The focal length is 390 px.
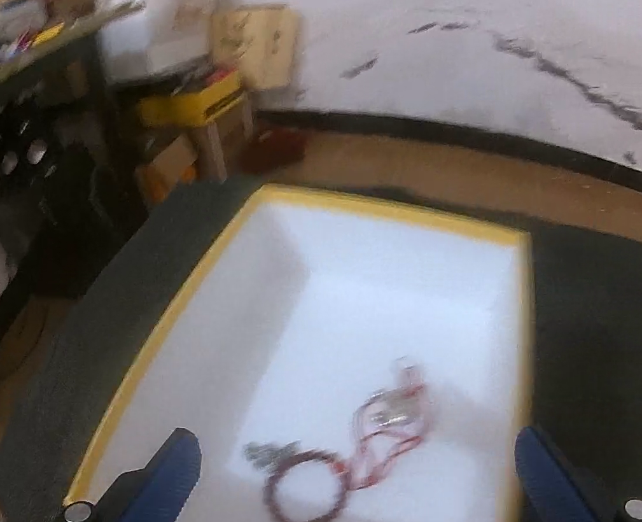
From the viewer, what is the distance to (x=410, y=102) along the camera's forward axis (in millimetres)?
1511

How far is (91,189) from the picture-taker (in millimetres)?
922

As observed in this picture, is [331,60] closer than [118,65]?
No

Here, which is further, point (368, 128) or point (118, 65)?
point (368, 128)

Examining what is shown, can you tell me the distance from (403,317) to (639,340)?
11.32 inches

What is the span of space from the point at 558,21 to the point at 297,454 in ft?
5.302

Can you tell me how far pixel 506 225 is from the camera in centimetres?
47.6

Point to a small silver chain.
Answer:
(264,454)

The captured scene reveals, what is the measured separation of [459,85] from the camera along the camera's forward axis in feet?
4.581

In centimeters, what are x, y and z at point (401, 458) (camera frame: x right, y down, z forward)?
(6.2, 15.3, 27.2)

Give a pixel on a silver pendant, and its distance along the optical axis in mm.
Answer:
[391, 416], 299 mm

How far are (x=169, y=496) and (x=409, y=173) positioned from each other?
4.708 feet

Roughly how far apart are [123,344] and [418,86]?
1472 mm

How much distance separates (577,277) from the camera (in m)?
0.404

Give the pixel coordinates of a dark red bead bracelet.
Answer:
[305,499]

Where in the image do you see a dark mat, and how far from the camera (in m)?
[639, 302], 0.370 m

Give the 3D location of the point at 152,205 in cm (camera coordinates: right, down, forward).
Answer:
(-51.0, -18.1, 110.0)

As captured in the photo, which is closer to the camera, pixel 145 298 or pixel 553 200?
pixel 145 298

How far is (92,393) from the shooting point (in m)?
0.331

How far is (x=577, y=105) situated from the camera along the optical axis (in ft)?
4.156

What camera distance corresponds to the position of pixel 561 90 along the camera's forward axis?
1254mm
